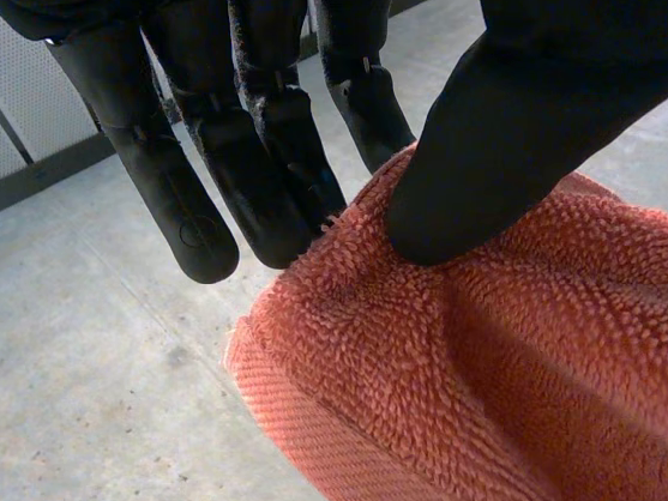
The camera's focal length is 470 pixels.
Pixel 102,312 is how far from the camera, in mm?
That's 939 mm.
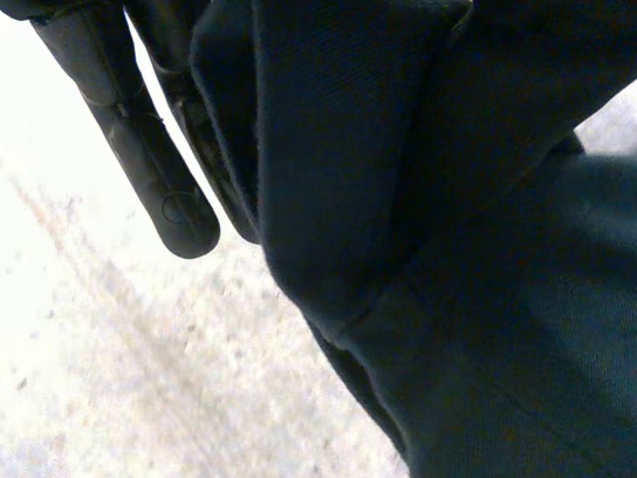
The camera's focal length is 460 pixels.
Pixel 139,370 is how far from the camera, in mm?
That's 624 mm.
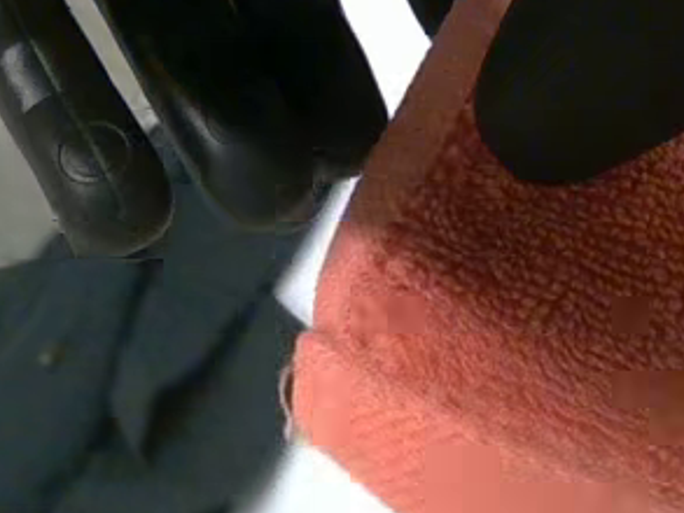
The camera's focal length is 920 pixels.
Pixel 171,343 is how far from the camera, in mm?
That's 397 mm.
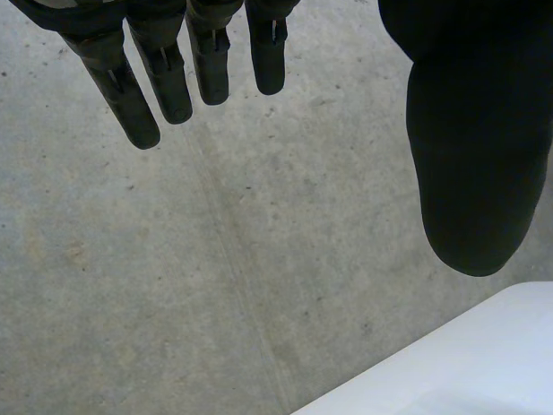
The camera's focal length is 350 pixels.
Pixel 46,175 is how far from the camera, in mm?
That's 597 mm.
